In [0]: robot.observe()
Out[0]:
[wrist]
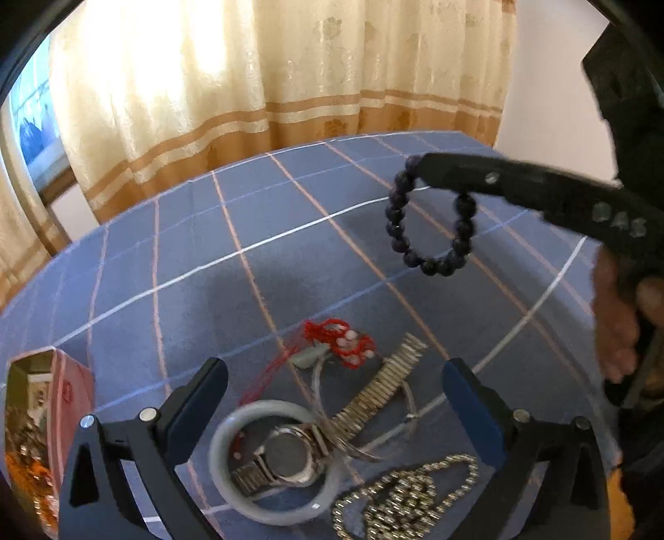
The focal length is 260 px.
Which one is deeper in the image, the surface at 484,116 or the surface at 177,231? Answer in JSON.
{"result": "surface at 484,116"}
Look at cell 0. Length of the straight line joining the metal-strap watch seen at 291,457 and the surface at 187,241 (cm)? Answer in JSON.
{"result_cm": 22.1}
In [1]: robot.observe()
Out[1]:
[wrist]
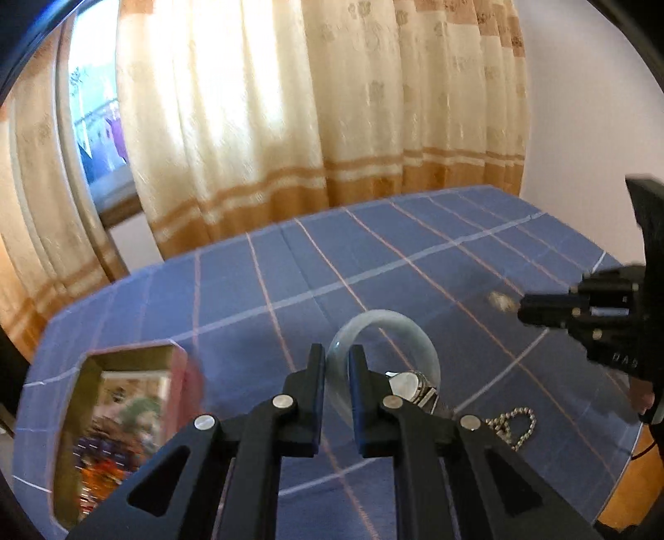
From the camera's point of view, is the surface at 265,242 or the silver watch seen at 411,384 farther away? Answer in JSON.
{"result": "surface at 265,242"}
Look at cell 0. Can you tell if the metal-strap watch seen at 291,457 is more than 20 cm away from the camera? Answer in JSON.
{"result": false}
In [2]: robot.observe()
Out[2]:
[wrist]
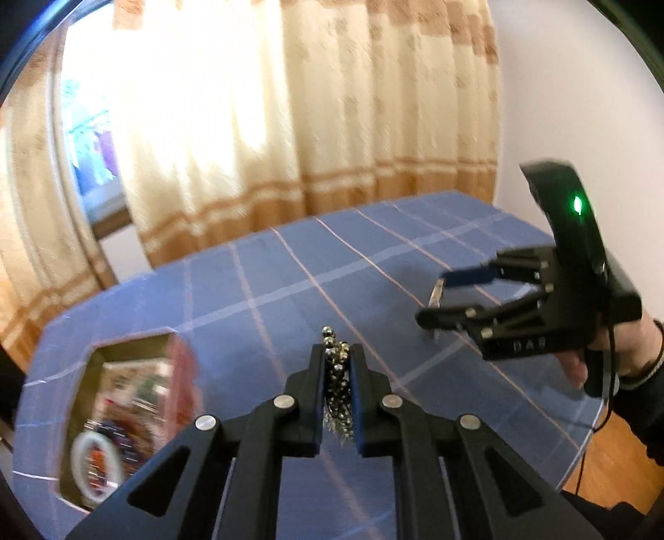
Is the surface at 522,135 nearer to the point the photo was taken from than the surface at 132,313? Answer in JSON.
{"result": false}
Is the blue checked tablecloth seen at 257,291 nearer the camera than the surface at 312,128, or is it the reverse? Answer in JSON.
{"result": "blue checked tablecloth seen at 257,291"}
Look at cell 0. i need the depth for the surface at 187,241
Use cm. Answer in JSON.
{"result_cm": 22.9}
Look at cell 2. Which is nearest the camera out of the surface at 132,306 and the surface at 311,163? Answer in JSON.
{"result": "surface at 132,306"}
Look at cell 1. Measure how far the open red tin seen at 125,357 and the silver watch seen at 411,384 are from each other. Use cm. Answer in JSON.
{"result_cm": 25.6}
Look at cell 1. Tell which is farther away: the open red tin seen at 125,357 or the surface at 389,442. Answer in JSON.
{"result": "open red tin seen at 125,357"}
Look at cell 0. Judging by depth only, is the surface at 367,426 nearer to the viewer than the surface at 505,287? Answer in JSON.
{"result": true}
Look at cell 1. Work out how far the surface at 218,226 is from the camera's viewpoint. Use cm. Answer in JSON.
{"result_cm": 64.4}
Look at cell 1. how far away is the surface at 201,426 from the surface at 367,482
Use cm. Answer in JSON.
{"result_cm": 12.7}
